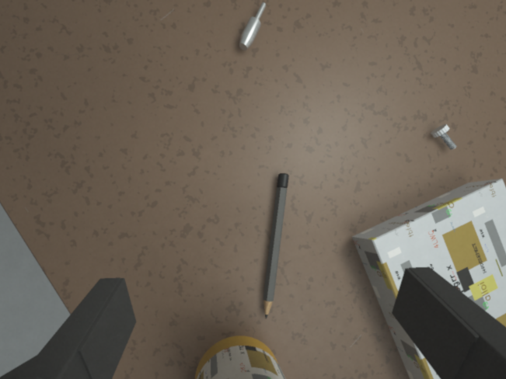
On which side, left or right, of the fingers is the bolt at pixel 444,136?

right

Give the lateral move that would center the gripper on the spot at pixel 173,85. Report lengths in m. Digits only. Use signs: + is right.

-0.059

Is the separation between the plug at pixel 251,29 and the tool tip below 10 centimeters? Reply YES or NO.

NO

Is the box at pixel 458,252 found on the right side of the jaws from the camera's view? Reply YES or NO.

YES

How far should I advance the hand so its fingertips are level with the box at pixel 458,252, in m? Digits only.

0.085

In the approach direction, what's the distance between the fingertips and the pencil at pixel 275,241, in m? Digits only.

0.092

